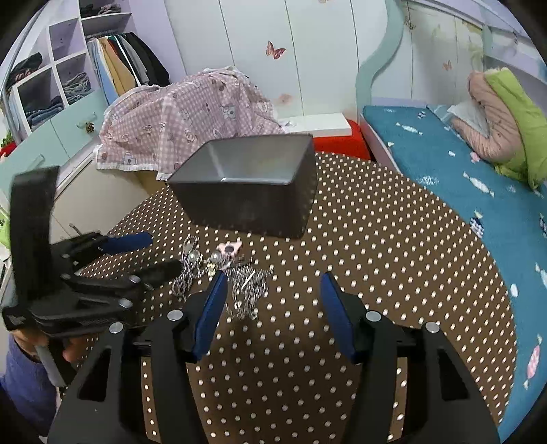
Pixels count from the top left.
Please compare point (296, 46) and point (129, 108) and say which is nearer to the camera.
point (129, 108)

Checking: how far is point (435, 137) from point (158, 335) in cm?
126.9cm

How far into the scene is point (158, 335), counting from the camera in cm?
6.0cm

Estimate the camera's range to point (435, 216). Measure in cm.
18.4cm

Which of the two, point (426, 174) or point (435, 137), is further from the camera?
point (435, 137)

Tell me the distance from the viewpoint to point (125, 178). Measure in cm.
86.5cm

